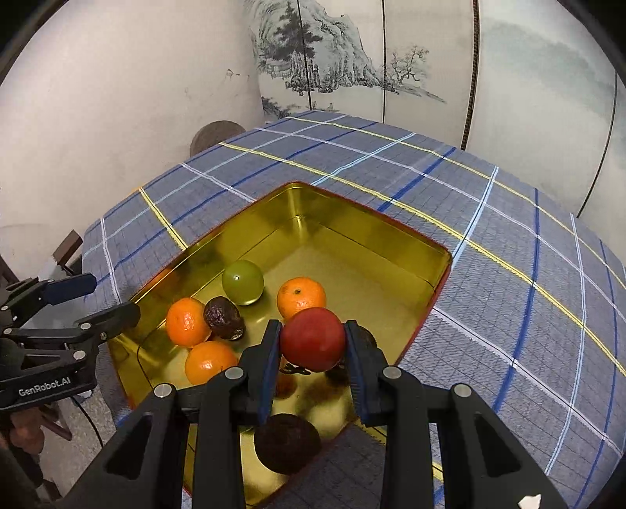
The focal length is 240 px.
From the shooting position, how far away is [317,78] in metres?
1.039

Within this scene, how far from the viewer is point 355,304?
19.5 centimetres

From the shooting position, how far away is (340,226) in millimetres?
238

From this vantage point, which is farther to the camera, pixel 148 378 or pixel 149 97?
pixel 149 97

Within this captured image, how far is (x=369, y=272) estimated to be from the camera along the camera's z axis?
0.214 metres

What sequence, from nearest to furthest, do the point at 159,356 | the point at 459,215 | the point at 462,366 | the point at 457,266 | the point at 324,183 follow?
the point at 462,366, the point at 159,356, the point at 457,266, the point at 459,215, the point at 324,183

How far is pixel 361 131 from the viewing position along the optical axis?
466 mm

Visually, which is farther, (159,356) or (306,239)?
(306,239)

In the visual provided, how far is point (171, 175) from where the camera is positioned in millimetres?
412

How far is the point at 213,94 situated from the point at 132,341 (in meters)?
1.714

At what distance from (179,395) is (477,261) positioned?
27.2 centimetres

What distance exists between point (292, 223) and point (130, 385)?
22.2 centimetres

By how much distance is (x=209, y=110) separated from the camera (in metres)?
1.284

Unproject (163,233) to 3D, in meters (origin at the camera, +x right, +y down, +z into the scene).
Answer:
(-0.204, -0.044, 0.285)

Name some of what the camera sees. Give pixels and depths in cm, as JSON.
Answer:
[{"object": "red round fruit", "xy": [313, 339], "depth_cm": 10.0}, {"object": "gold tin tray", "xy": [391, 247], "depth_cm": 20.7}, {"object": "green round fruit", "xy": [243, 283], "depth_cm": 18.2}, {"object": "blue plaid cloth", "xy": [509, 274], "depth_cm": 19.7}]

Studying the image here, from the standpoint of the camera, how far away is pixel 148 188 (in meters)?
0.393

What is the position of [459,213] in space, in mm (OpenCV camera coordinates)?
(192, -69, 265)

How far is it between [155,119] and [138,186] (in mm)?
459
